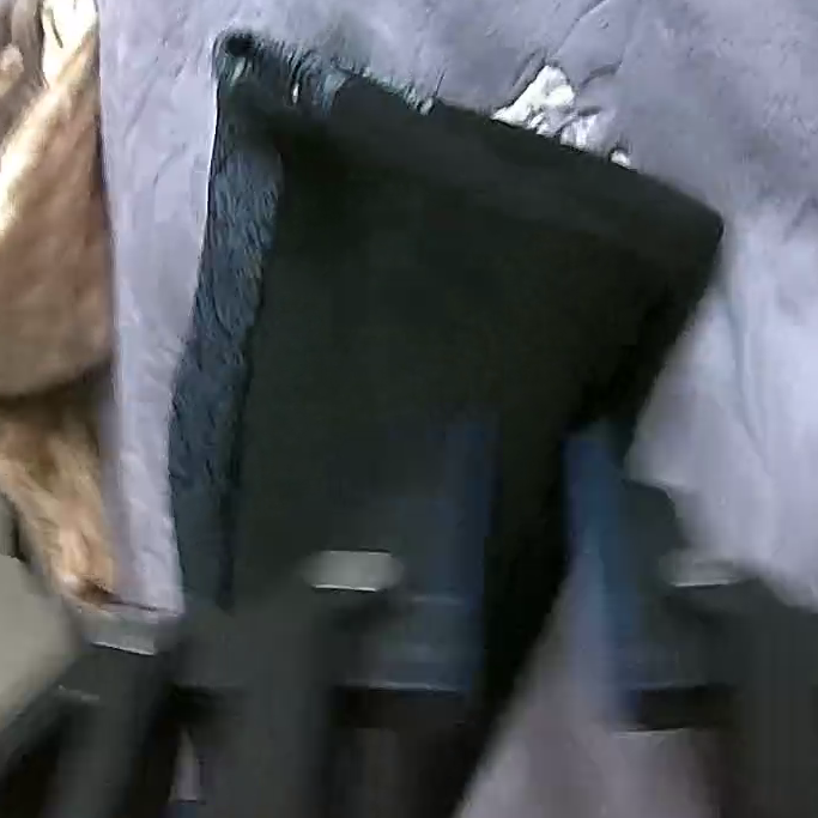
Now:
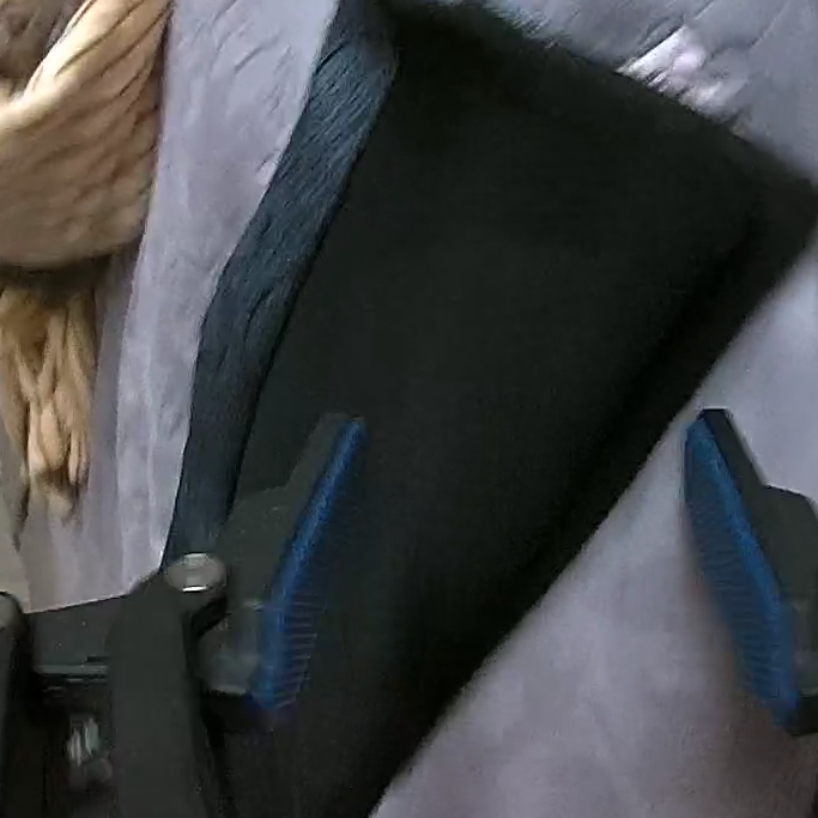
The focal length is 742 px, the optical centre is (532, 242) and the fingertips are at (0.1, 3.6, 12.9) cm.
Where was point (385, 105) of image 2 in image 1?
[279, 205]
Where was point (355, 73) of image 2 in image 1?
[247, 177]
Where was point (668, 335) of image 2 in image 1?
[579, 399]
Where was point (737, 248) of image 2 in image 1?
[638, 294]
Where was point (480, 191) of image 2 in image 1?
[377, 277]
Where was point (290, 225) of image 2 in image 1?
[220, 337]
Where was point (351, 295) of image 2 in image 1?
[284, 400]
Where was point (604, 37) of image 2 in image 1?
[477, 85]
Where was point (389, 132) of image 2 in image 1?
[289, 230]
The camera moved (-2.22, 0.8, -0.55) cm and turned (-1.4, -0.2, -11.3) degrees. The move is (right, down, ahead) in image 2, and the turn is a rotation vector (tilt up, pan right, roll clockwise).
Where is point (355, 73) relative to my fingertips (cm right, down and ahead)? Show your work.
Match in image 1: (247, 177)
Lens distortion: too large to triangulate
Estimated depth ≈ 19.4 cm
Right of the camera ≈ -4.8 cm
Down from the camera ≈ -4.6 cm
Offset = (right, down, depth) − fingertips = (-4.8, -4.6, 19.4) − (0.1, 3.6, 12.9) = (-4.9, -8.2, 6.5) cm
Is that point where the fingertips would close? no
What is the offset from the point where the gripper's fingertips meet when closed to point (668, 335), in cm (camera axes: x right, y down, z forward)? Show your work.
Match in image 1: (579, 399)
Lens distortion: small
With the camera's turn undone = (579, 399) rotated by (1.4, 0.2, 11.3) degrees = (552, 387)
Disparity in x = 552 − 668 = -116 px
Pixels from centre = 552 − 532 = 20 px
Depth = (focal length × move right − pixels from centre × move ahead) ÷ disparity = (742 × (-2.22) − 20 × (-0.55)) ÷ (-116) = (-1647.24 − (-11)) ÷ (-116) = -1636.24 ÷ (-116) = 14.1 cm
Right of the camera = (x − centre x) × depth ÷ focal length = (668 − 532) × 14.1 ÷ 742 = 2.6 cm
Down from the camera = (y − centre y) × depth ÷ focal length = (335 − 242) × 14.1 ÷ 742 = 1.8 cm
Offset = (right, down, depth) − fingertips = (2.6, 1.8, 14.1) − (0.1, 3.6, 12.9) = (2.5, -1.8, 1.2) cm
Is that point where the fingertips would close? no
